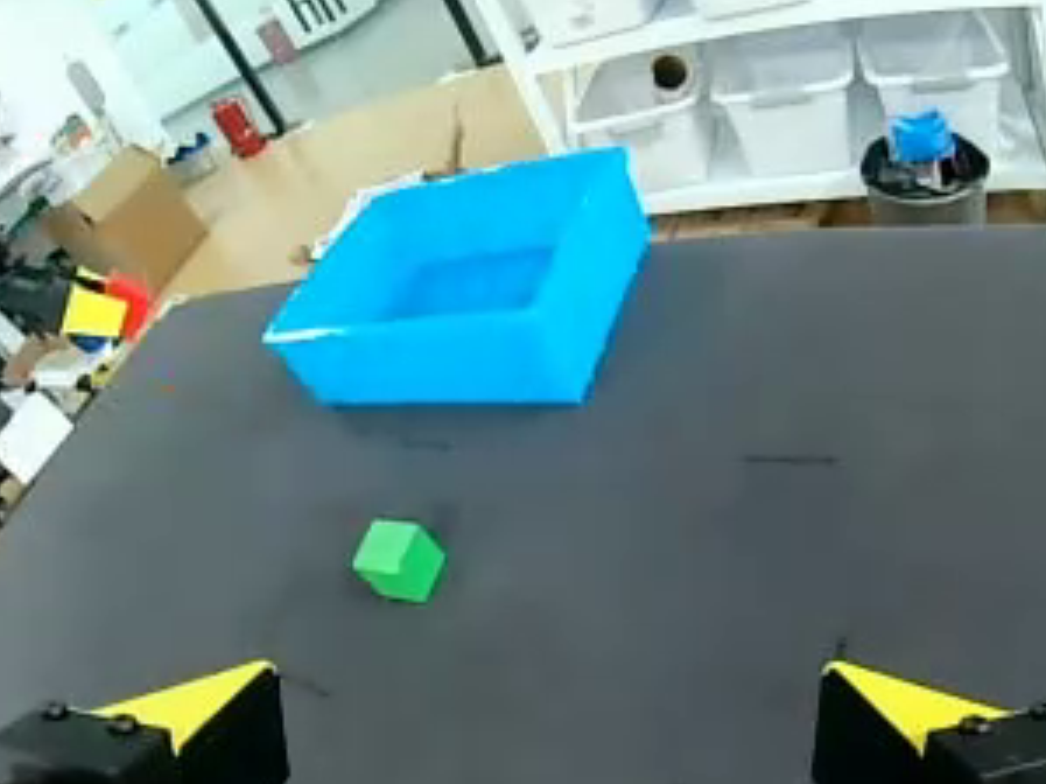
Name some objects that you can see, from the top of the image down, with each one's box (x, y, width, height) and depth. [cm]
white plastic storage box: [857, 10, 154, 151]; 125.0 cm
white plastic storage box: [710, 28, 147, 147]; 136.2 cm
white plastic storage box: [570, 52, 144, 144]; 152.5 cm
trash can: [861, 136, 129, 92]; 119.5 cm
blue plastic bin: [262, 147, 389, 259]; 52.9 cm
brown cardboard box: [42, 147, 164, 143]; 292.2 cm
green cube: [353, 518, 91, 84]; 35.2 cm

